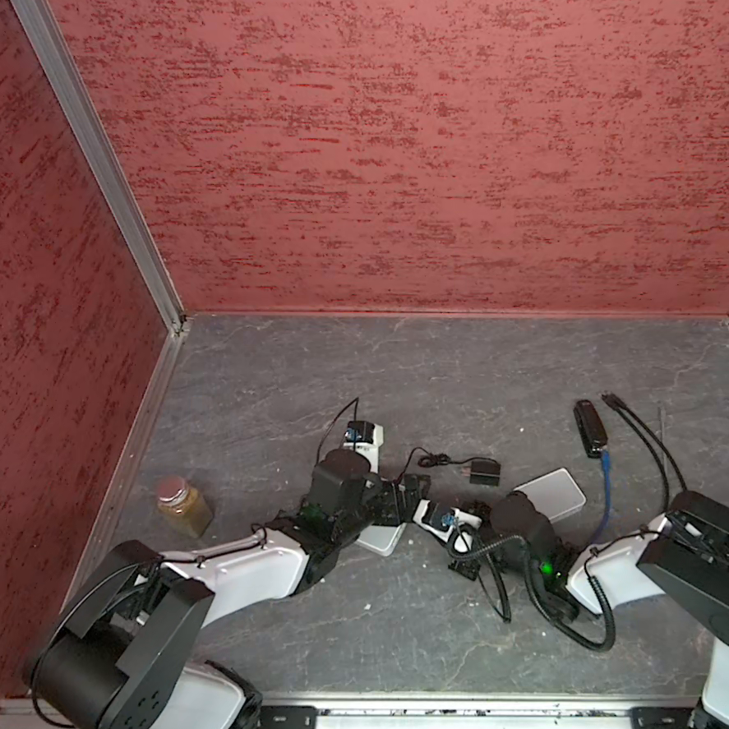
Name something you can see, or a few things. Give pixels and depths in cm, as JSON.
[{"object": "spice jar with brown contents", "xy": [189, 505], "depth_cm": 87.0}]
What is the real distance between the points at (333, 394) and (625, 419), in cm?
53.9
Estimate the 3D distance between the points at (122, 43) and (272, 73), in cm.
21.4
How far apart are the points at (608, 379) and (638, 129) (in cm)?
44.6
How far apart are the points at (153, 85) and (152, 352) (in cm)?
51.8
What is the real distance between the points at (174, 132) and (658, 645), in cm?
107.7
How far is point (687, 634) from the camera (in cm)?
84.1
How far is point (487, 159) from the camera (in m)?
0.99
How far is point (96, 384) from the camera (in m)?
1.00
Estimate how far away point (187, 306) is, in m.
1.27
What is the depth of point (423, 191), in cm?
103.7
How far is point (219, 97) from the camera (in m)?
0.91
